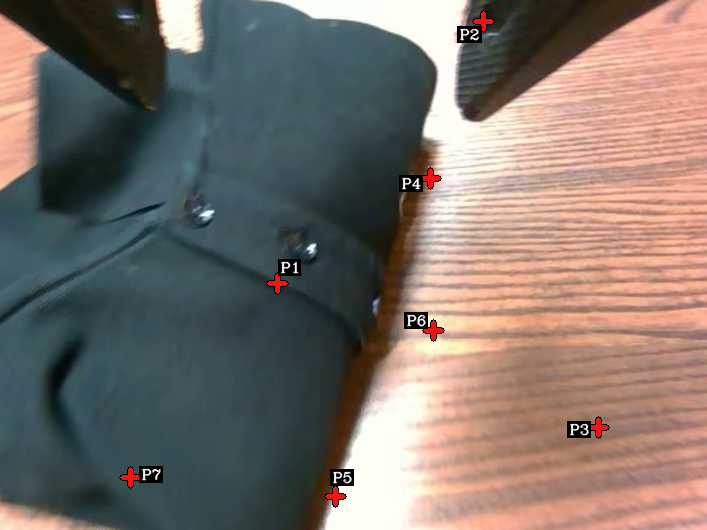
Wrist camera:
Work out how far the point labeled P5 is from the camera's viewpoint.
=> 17.8 centimetres.
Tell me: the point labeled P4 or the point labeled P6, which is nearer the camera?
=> The point labeled P6.
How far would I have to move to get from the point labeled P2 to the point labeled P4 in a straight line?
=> 14.7 centimetres.
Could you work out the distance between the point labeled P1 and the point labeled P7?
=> 8.1 centimetres.
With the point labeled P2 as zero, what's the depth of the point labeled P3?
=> 9.4 centimetres.
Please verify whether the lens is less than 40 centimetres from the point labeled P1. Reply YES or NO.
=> YES.
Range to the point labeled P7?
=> 15.1 centimetres.
